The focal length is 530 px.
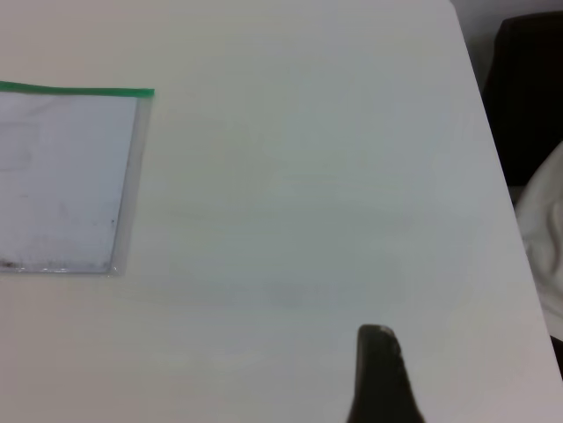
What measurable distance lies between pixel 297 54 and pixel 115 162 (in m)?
0.27

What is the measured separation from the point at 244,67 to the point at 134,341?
35.9 centimetres

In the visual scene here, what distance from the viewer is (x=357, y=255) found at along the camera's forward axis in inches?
20.80

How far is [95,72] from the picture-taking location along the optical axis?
0.64 m

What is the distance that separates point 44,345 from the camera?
465 mm

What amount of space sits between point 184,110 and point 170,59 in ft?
0.28

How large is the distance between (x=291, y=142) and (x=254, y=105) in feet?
0.23

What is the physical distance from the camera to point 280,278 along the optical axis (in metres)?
0.51

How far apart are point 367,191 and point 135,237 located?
24.3cm

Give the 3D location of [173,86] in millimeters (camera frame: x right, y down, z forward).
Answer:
(-122, -153, 637)

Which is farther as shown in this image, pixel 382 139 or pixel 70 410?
pixel 382 139

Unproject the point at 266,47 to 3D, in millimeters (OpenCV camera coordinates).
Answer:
(-12, -214, 682)

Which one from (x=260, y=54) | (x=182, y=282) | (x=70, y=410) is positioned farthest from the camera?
(x=260, y=54)

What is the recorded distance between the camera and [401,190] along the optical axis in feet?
1.88

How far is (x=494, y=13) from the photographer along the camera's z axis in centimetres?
78.1

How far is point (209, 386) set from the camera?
17.87 inches

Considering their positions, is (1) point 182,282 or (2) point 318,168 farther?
(2) point 318,168

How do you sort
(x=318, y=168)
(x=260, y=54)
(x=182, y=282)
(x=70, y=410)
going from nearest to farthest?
(x=70, y=410)
(x=182, y=282)
(x=318, y=168)
(x=260, y=54)

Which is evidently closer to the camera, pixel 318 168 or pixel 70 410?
pixel 70 410

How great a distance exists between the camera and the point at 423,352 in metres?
0.48

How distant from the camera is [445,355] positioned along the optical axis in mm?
479

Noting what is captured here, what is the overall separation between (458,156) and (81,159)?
412 millimetres

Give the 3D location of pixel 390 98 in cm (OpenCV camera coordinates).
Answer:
(13.6, -14.2, 64.6)
